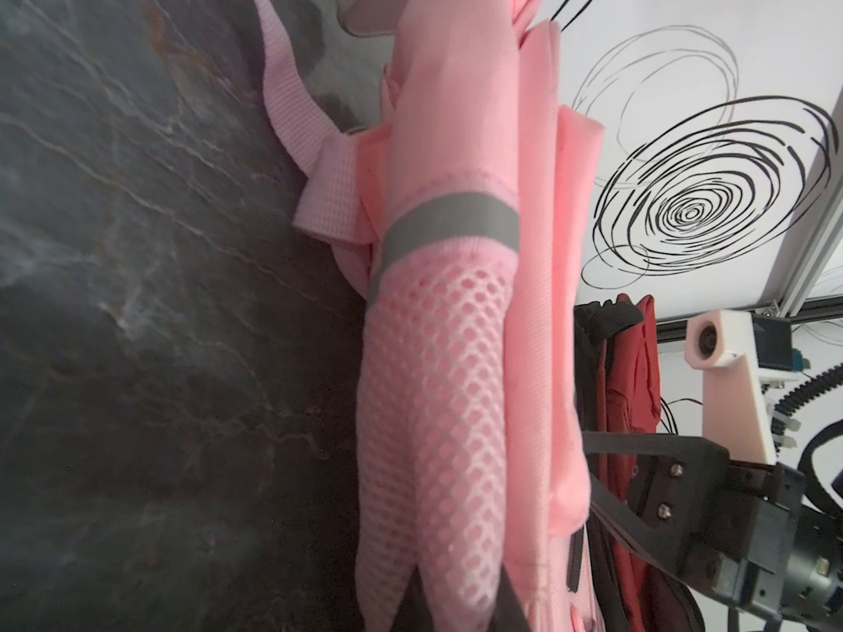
> Which way is the red fabric at (630, 386), left or right of the gripper jaws?
Easy: right.
> Depth reading at the red fabric at (630, 386) in inches?
Depth: 17.2 in.
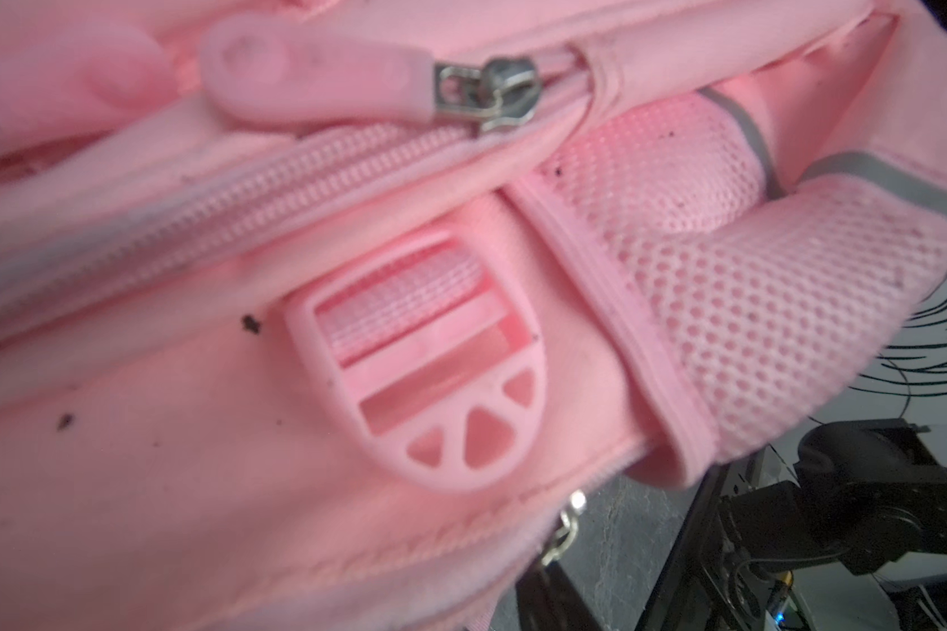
> Which way is the pink backpack at (326, 292), left or right of the gripper jaws?
Easy: left.
> Depth reading at the pink strap buckle at (416, 329) in inches?
Depth: 2.3 in.
